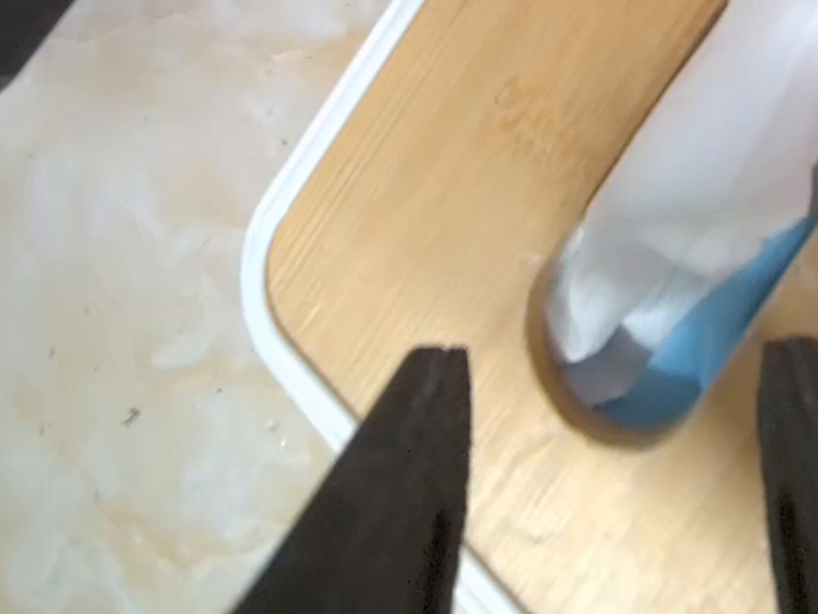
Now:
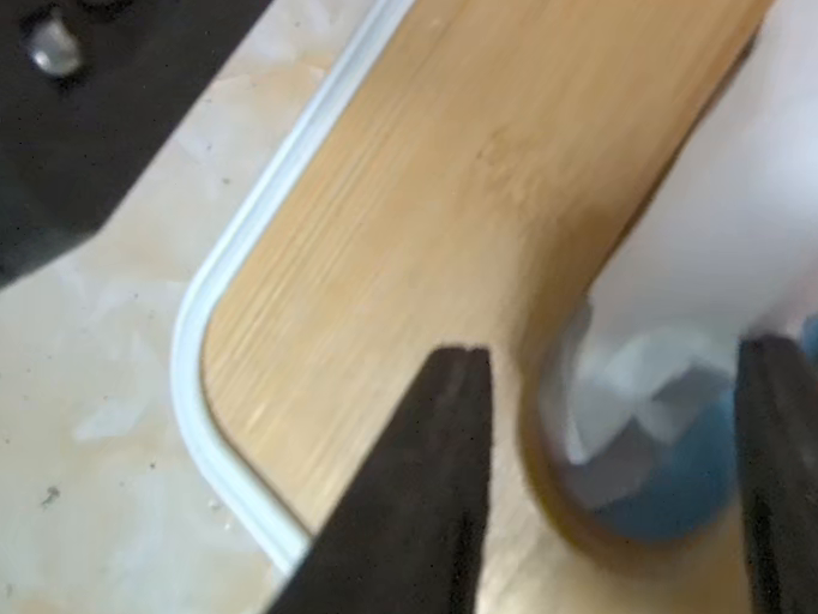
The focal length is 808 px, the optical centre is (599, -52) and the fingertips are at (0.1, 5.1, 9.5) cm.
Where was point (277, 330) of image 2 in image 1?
[328, 245]
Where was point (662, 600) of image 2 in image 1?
[643, 468]
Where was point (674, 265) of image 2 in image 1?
[650, 188]
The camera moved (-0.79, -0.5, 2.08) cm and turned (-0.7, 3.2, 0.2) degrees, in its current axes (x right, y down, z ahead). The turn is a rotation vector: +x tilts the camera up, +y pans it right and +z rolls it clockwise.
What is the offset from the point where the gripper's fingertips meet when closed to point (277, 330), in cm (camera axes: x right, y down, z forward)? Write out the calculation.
Same point in image 1: (328, 245)
Lens distortion: small
Without the rotation = (328, 245) rotated by (0.7, -3.2, -0.2) degrees = (279, 241)
Parallax in y = 241 − 330 = -89 px
Pixels from centre = 241 − (-52) = 293 px
Depth = (focal length × move down − pixels from centre × move ahead) / parallax = (808 × (-0.5) − 293 × 2.08) / (-89) = (-404 − 609.44) / (-89) = -1013.44 / (-89) = 11.4 cm
Right of the camera ≈ -4.5 cm
Down from the camera ≈ 5.0 cm
From the fingertips = (right, down, depth) − fingertips = (-4.5, 5.0, 11.4) − (0.1, 5.1, 9.5) = (-4.6, -0.1, 1.9) cm
Between the fingers? no
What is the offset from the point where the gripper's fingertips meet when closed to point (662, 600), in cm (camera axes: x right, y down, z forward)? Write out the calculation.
Same point in image 1: (643, 468)
Lens distortion: small
Without the rotation = (643, 468) rotated by (0.7, -3.2, -0.2) degrees = (599, 453)
Parallax in y = 453 − 600 = -147 px
Pixels from centre = 453 − (-52) = 505 px
Depth = (focal length × move down − pixels from centre × move ahead) / parallax = (808 × (-0.5) − 505 × 2.08) / (-147) = (-404 − 1050.4) / (-147) = -1454.4 / (-147) = 9.9 cm
Right of the camera ≈ 0.8 cm
Down from the camera ≈ 7.4 cm
From the fingertips = (right, down, depth) − fingertips = (0.8, 7.4, 9.9) − (0.1, 5.1, 9.5) = (0.7, 2.3, 0.4) cm
Between the fingers? no
